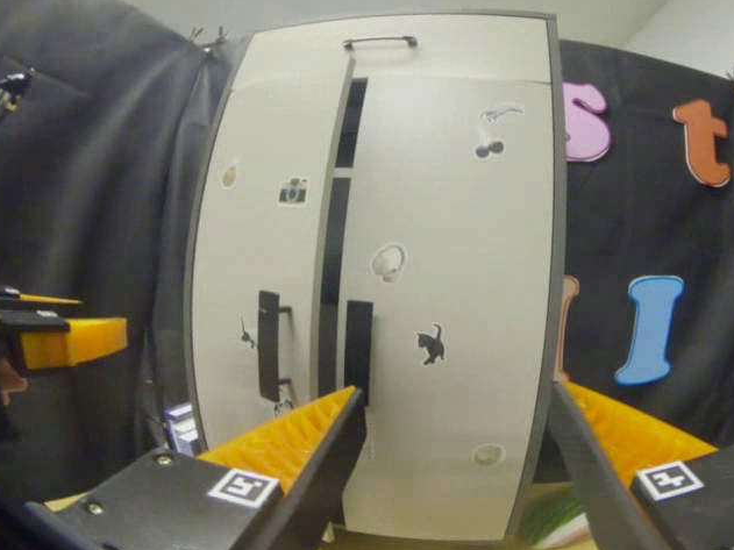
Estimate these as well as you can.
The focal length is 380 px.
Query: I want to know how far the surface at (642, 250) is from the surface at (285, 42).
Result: 88.8 cm
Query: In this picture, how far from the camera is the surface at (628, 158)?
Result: 66.6 cm
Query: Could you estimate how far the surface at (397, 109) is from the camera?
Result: 44.7 cm
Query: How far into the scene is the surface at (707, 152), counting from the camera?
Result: 60.0 cm
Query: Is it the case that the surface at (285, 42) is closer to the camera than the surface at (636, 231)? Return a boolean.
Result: true
